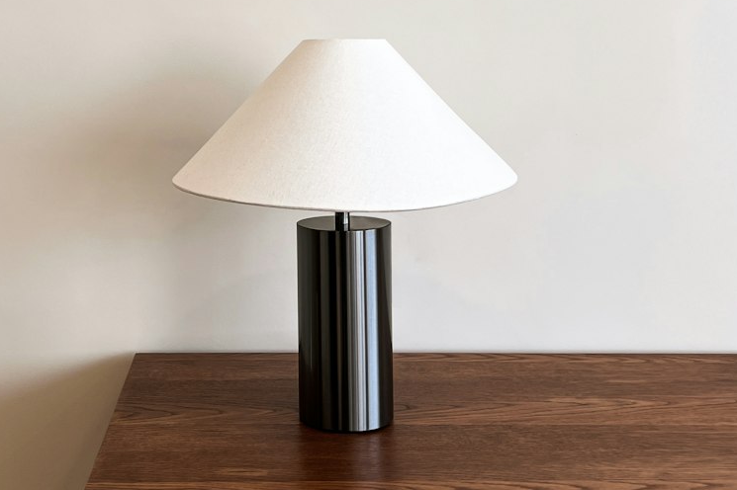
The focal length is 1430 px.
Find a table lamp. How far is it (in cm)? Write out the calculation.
Position in the image: (345, 173)
Edge pixels: (342, 38), (345, 430)
Apparent span = sqrt((345 - 342)^2 + (430 - 38)^2) = 392 px
True span ≈ 45.0 cm
Distance = focal length * true span / apparent span = 1430 * 45.0 / 392 = 164.2 cm
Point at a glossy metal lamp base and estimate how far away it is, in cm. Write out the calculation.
Position in the image: (345, 324)
Edge pixels: (342, 214), (348, 432)
Apparent span = sqrt((348 - 342)^2 + (432 - 214)^2) = 218 px
True span ≈ 25.3 cm
Distance = focal length * true span / apparent span = 1430 * 25.3 / 218 = 166.0 cm
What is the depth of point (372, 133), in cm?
159.0
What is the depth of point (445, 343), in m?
1.959
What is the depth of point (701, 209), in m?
1.956
